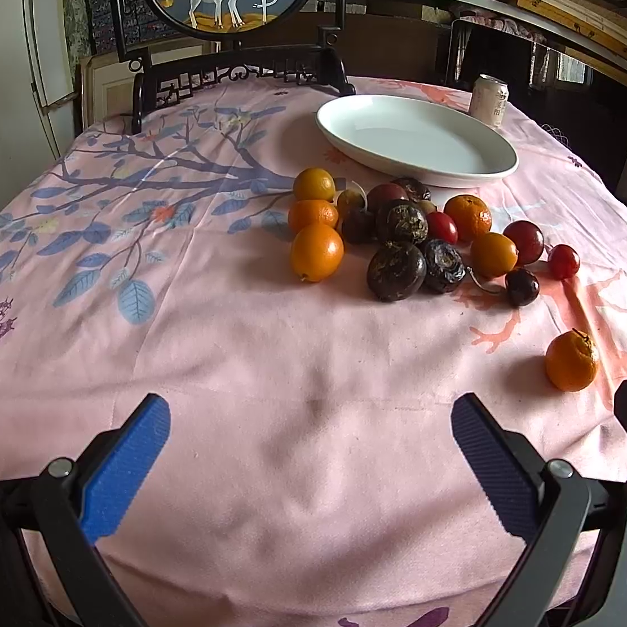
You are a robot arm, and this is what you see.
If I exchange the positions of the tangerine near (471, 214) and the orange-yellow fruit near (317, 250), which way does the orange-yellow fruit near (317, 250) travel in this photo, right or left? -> right
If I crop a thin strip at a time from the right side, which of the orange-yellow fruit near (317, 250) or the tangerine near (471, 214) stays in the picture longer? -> the orange-yellow fruit
